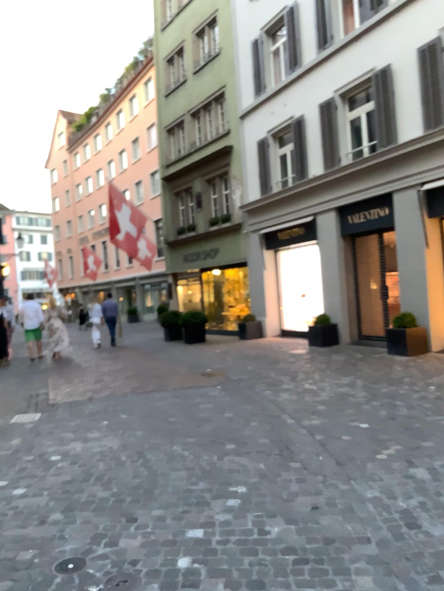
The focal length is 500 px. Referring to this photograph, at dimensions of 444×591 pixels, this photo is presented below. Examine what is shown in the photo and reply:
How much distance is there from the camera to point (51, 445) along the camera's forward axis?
459cm

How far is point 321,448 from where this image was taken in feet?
13.7

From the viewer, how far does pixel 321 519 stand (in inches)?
114

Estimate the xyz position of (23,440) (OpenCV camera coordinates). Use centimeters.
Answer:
(-189, 146, 478)

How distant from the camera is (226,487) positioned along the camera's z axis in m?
3.43

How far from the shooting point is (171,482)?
3.57m

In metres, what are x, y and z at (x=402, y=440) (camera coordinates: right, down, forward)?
(1.53, 1.28, 4.20)

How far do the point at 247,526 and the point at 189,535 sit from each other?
0.34 meters

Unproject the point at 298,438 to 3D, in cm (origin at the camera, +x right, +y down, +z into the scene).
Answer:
(69, 134, 446)

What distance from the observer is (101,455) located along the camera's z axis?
427cm

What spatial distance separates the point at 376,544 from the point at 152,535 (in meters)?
1.21

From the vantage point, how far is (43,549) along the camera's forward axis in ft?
8.97

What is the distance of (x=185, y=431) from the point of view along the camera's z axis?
486 cm

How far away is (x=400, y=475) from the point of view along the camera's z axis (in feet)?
11.4
